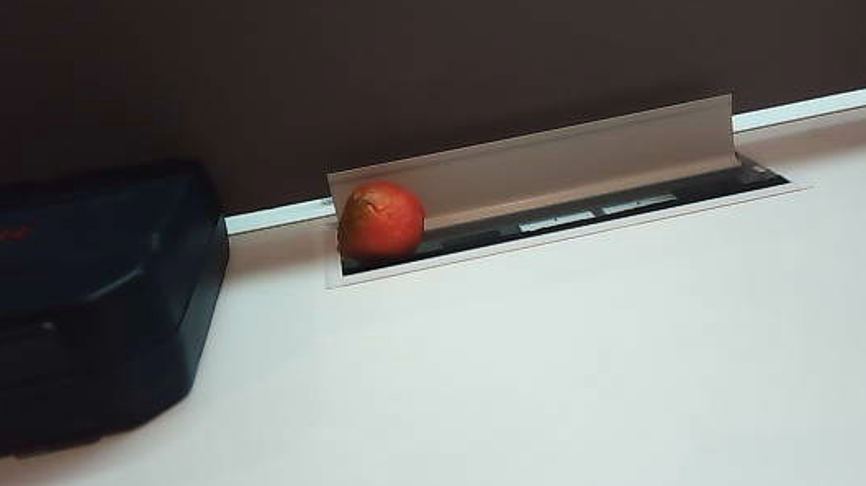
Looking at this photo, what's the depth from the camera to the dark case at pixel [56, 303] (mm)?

Looking through the camera, the dark case at pixel [56, 303] is about 396 millimeters away.

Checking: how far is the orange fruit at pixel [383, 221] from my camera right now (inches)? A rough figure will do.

The distance between the lens and the orange fruit at pixel [383, 221] is 23 inches.

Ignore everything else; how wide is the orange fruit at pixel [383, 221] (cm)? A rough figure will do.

The orange fruit at pixel [383, 221] is approximately 7 centimeters in width.

